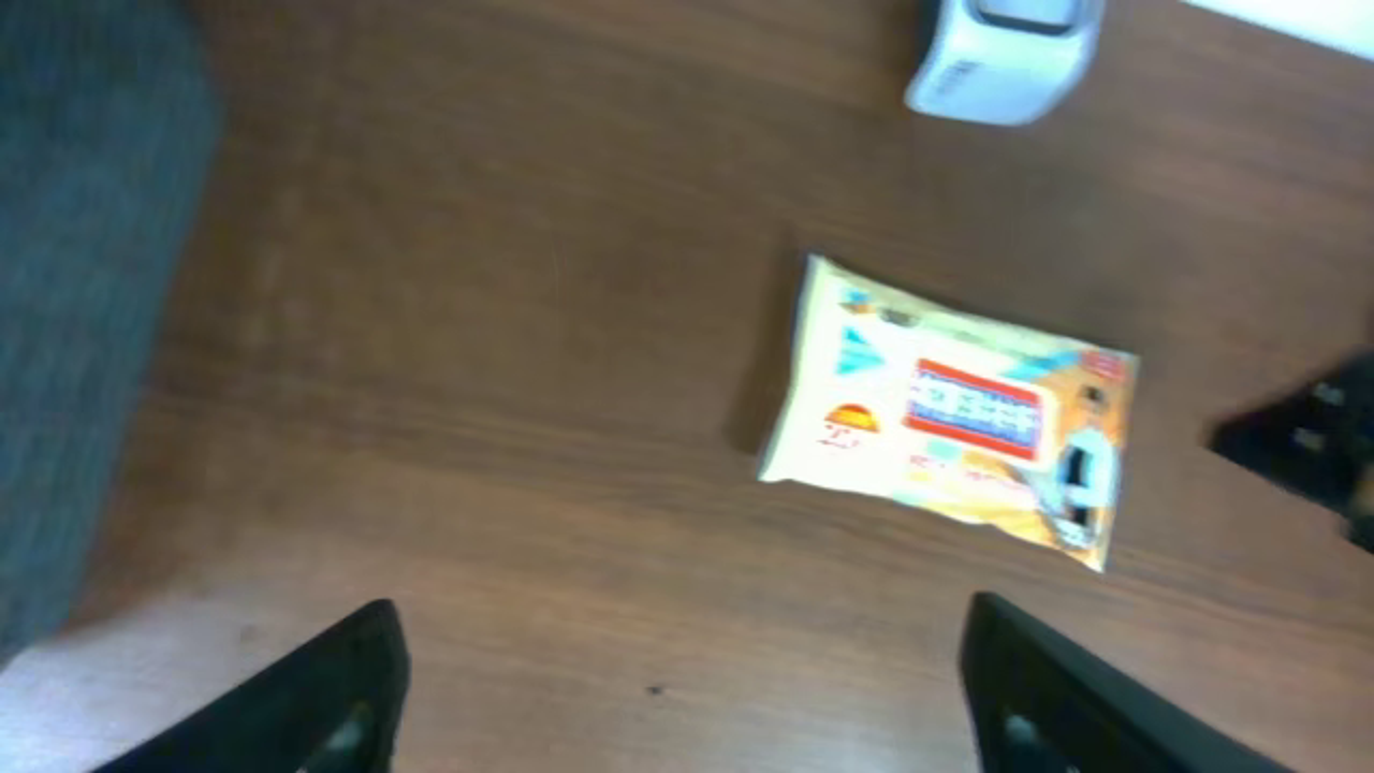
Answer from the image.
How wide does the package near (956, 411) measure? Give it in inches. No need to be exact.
About 5 in, judging by the image.
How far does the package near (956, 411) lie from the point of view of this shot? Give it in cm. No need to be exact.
Close to 40 cm.
